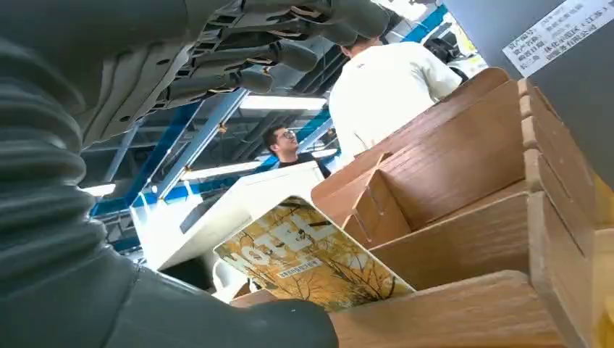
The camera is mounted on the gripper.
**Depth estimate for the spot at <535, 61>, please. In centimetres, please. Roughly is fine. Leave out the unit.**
23

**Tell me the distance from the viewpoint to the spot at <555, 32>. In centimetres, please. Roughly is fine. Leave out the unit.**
22

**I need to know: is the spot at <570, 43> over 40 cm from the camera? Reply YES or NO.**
NO

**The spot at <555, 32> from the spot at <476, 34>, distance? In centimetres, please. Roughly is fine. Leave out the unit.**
5

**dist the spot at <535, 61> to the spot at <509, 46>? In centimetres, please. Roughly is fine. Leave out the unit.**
2

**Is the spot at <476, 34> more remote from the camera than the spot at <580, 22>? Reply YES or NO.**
YES

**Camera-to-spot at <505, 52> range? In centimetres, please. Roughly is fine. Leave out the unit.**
24

